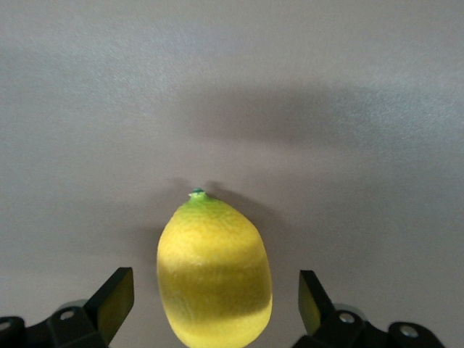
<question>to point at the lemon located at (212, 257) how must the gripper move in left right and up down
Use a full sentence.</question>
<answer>Pointing the fingers straight at the lemon located at (212, 257) calls for a shift of 0 mm to the left and 25 mm up.</answer>
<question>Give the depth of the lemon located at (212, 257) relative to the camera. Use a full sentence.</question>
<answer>In camera coordinates, the lemon located at (212, 257) has a depth of 137 mm.</answer>
